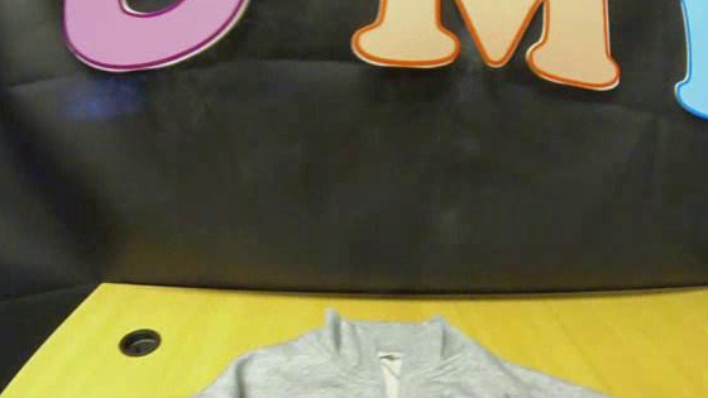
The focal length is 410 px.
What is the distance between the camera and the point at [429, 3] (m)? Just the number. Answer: 0.411
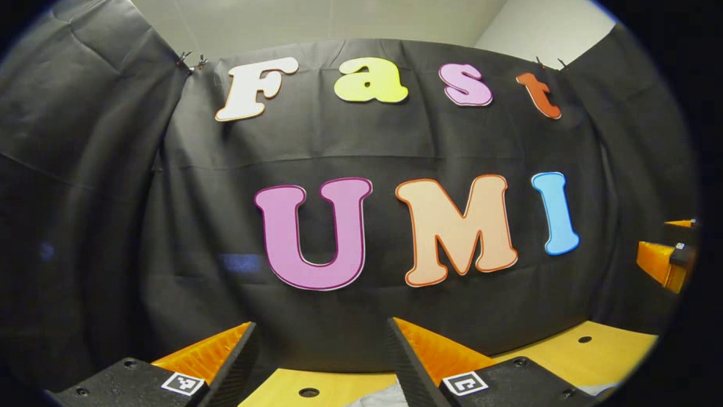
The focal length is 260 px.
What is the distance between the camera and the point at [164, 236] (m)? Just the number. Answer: 0.611
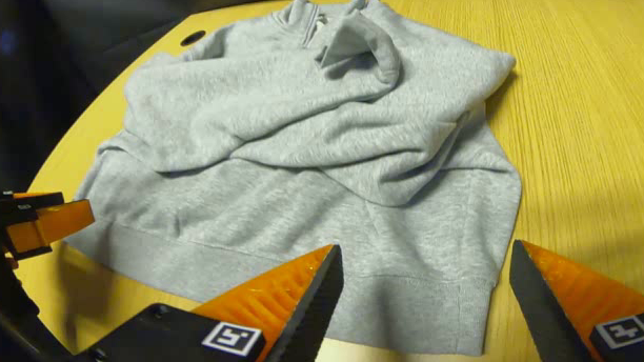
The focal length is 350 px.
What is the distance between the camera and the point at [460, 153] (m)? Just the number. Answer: 0.230
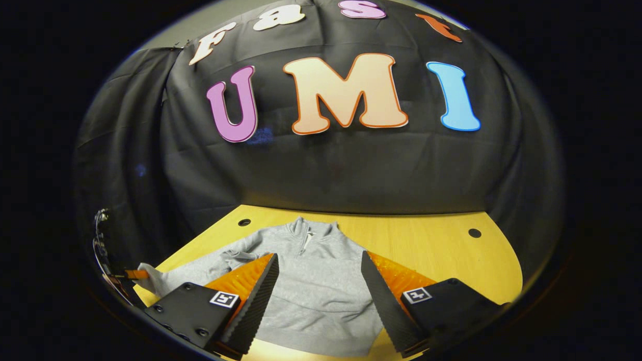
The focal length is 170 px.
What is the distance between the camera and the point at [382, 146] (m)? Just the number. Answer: 0.535
